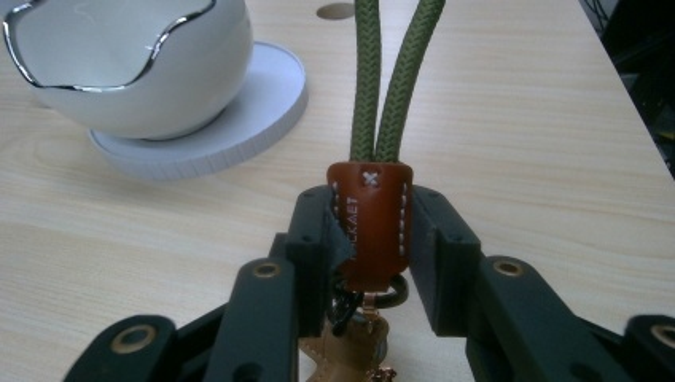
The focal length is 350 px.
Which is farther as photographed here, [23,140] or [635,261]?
[23,140]

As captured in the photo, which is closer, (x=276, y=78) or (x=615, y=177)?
(x=615, y=177)

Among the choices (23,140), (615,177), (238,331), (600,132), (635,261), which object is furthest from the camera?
(23,140)

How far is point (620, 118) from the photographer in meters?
0.24

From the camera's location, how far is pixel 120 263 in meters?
0.19

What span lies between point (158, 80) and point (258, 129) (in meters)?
0.07

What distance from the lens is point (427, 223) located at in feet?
0.27

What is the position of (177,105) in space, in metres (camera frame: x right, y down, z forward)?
(-0.090, -0.048, 0.194)

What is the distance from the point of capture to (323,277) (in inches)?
2.96

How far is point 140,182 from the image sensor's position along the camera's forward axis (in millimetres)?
230

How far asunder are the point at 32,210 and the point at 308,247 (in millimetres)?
241

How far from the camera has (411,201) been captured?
9.2cm

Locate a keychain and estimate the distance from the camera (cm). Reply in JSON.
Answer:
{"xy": [370, 231], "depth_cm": 8.8}

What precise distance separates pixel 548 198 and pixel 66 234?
28.4cm

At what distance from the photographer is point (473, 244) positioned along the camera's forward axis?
0.236ft

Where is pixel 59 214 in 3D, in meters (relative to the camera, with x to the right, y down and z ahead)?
(-0.175, 0.015, 0.217)

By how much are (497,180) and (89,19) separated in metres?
0.29

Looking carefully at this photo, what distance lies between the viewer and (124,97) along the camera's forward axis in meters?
0.18

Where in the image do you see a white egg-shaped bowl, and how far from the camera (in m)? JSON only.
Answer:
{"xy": [126, 54], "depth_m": 0.249}
